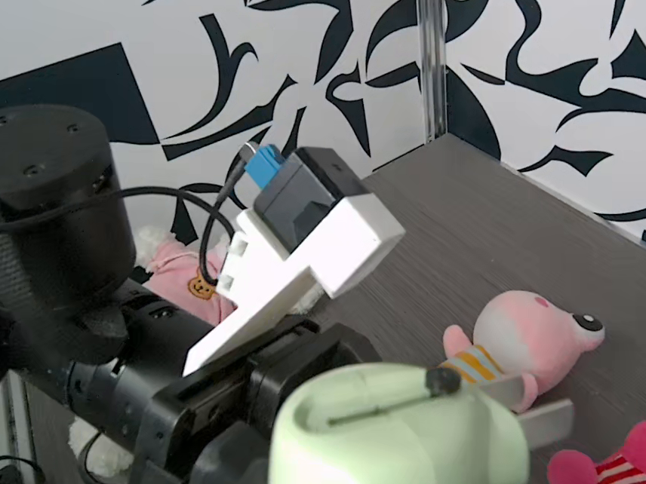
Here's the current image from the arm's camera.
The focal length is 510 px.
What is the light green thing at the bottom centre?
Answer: It is a smooth, rounded, light green plastic-looking part with a slot and a black knob on top.
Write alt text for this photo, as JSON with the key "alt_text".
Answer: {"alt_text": "A black robot arm with a camera on a white mount, beside plush toys on a grey wood-look surface with black-and-white patterned walls behind."}
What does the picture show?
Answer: A black robot arm carrying a white-mounted camera reaches over a grey surface with plush toys on it, in front of white walls with black abstract shapes.
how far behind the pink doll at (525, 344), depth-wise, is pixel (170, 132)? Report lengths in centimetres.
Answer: 26.2 cm
